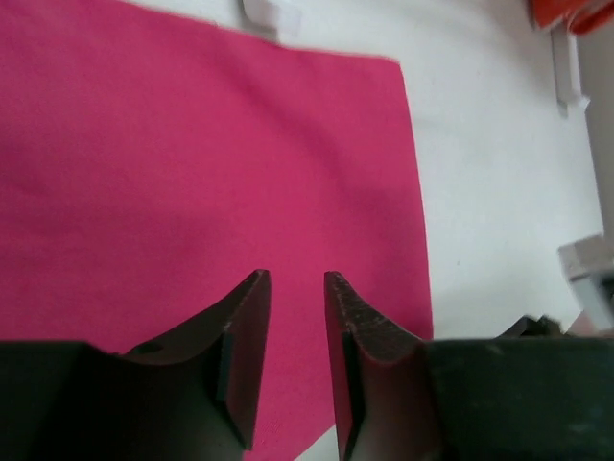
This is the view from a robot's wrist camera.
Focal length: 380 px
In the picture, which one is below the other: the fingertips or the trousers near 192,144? The fingertips
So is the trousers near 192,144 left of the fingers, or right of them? Left
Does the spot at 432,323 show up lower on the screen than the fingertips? Yes
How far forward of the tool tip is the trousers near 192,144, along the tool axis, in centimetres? Approximately 9.5 cm
